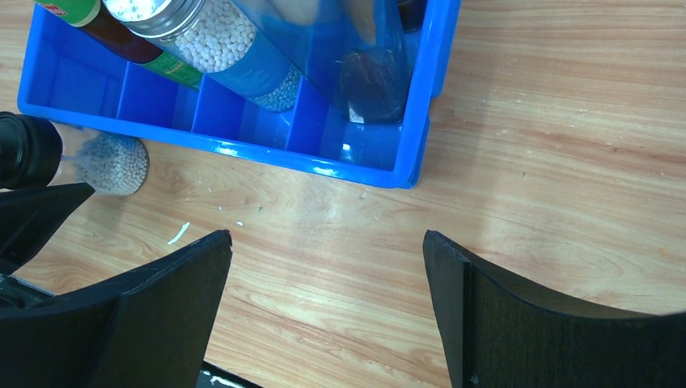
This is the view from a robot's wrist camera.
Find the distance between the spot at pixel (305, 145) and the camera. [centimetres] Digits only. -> 26.7
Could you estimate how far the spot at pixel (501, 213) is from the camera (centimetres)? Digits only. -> 25.4
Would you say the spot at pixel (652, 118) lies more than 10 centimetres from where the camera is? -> Yes.
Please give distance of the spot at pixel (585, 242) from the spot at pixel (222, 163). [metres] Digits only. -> 0.304
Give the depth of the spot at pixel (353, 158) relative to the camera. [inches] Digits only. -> 11.4
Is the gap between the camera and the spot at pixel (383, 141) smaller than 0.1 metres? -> No.
